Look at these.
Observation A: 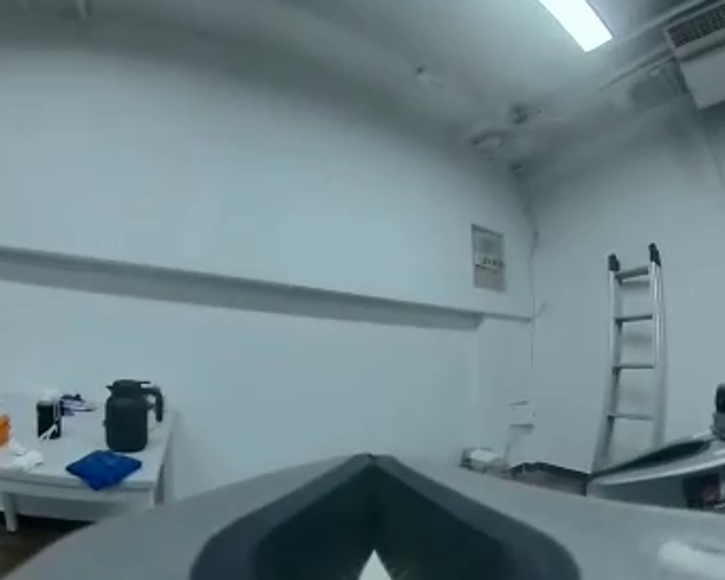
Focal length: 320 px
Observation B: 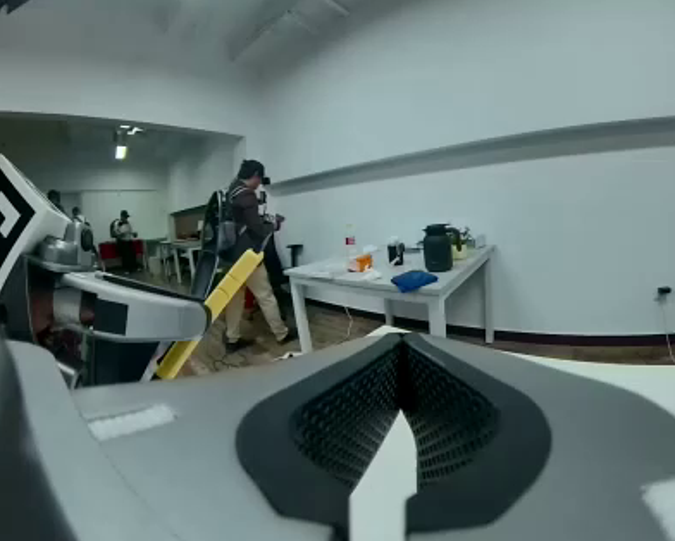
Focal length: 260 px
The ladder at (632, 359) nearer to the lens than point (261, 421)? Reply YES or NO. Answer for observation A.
NO
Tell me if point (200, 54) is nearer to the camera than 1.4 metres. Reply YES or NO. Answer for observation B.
NO
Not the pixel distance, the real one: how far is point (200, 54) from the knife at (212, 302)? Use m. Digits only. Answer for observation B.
3.57
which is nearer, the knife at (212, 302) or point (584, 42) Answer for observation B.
knife at (212, 302)
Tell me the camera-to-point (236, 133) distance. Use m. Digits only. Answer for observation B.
2.84
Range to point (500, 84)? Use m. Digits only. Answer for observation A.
2.01
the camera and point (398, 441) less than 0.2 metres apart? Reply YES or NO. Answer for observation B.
NO
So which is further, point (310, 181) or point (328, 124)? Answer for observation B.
point (310, 181)
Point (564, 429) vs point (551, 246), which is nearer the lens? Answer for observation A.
point (564, 429)
